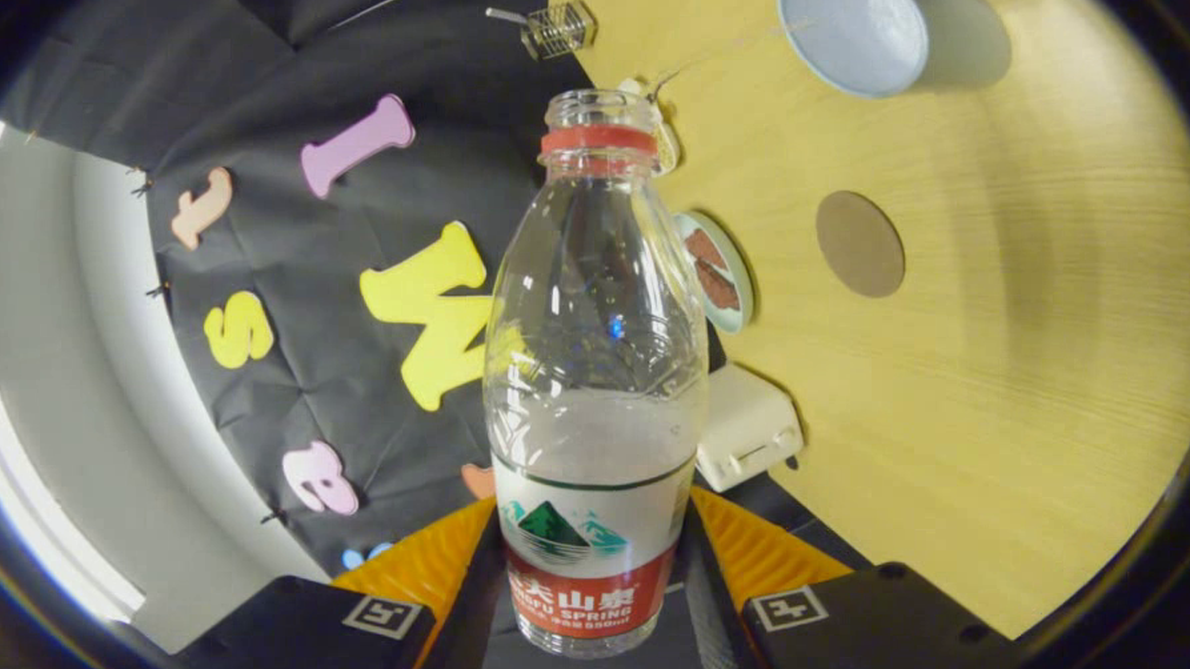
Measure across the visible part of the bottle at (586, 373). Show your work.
Physical size ~ 5.5 cm
Endpoints: (484, 373), (706, 373)
Size in pixels = 706 - 484 = 222 px
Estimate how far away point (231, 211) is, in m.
0.839
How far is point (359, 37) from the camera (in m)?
0.761
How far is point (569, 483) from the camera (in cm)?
9.6
